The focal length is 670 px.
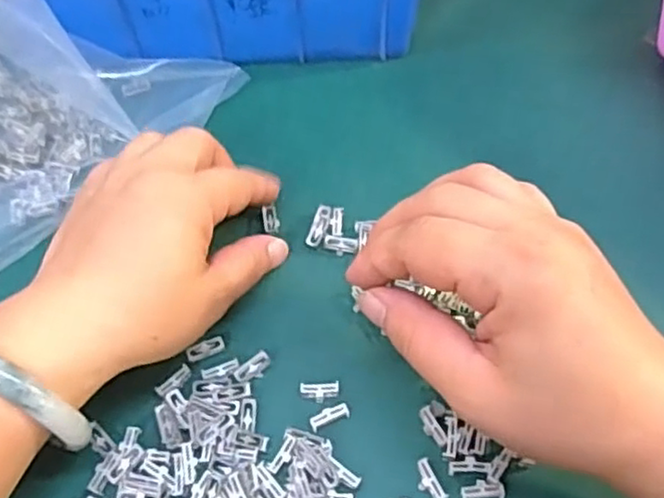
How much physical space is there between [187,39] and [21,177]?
11.7 centimetres

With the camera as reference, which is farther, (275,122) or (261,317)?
(275,122)

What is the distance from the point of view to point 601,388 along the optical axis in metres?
0.193

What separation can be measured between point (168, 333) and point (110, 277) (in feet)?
0.101

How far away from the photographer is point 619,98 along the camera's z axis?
0.365 meters

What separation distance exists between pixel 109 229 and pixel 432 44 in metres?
0.229

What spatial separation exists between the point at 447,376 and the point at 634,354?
0.056 m

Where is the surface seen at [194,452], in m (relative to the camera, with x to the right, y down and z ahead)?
(-0.055, 0.081, 0.268)

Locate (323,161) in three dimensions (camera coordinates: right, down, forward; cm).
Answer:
(-0.5, -4.6, 35.0)

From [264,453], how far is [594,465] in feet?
0.416

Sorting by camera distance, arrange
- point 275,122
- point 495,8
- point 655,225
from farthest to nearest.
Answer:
point 495,8 → point 275,122 → point 655,225

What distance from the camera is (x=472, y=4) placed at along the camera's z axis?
16.19 inches

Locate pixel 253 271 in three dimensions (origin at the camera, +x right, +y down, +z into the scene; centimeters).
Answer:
(-3.5, 1.0, 29.5)

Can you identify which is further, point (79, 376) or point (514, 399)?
point (79, 376)

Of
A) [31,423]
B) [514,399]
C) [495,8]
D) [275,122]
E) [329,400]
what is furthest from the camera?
[495,8]

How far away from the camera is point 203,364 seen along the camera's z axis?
29.1 centimetres

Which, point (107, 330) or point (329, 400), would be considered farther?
point (329, 400)

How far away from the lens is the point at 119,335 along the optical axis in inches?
9.58

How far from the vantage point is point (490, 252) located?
0.661 feet

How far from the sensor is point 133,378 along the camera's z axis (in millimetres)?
284

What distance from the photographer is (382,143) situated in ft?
1.169

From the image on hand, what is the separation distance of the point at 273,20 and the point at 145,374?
20.1cm

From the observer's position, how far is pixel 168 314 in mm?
255
